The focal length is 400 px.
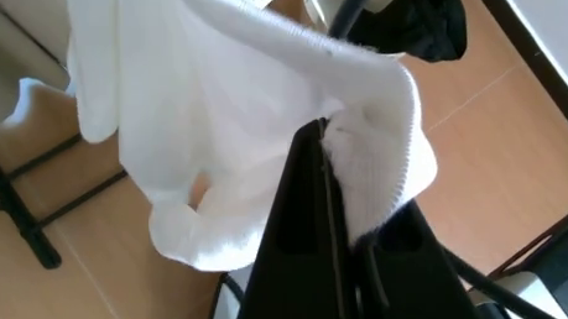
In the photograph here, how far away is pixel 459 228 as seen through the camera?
1.361 m

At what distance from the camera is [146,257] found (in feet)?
4.033

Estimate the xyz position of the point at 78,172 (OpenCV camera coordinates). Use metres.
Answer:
(-0.617, 0.038, 1.249)

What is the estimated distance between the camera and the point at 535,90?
1504mm

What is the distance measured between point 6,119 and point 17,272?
0.453 meters

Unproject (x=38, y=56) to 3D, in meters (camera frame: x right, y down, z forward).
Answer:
(-0.633, -0.268, 1.069)

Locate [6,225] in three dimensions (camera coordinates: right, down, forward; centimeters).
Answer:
(-79.4, 19.0, 119.9)

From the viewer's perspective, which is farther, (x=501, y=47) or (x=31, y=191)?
(x=501, y=47)

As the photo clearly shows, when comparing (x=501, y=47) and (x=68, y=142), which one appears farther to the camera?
(x=501, y=47)

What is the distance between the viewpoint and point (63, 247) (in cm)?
120.6

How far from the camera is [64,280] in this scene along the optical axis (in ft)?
3.908

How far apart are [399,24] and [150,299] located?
1.076 m

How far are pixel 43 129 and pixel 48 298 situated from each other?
1.626 feet

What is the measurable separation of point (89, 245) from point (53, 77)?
0.497 meters

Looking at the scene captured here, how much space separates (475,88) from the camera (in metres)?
1.485

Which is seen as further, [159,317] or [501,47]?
[501,47]

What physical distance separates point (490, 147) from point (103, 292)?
53.51 inches

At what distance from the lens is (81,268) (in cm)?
120.2

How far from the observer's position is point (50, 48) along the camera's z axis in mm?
1075

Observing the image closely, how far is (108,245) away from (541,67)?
1.625m

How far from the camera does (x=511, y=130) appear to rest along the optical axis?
4.788ft
